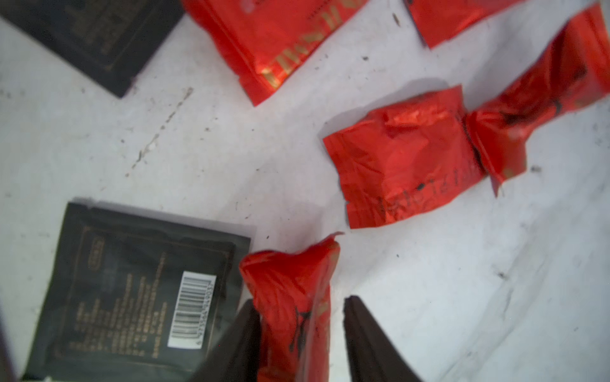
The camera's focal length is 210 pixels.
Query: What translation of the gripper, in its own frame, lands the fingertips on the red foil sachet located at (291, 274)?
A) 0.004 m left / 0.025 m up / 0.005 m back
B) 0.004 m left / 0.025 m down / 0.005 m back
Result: A
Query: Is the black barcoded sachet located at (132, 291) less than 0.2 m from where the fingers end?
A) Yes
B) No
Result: A
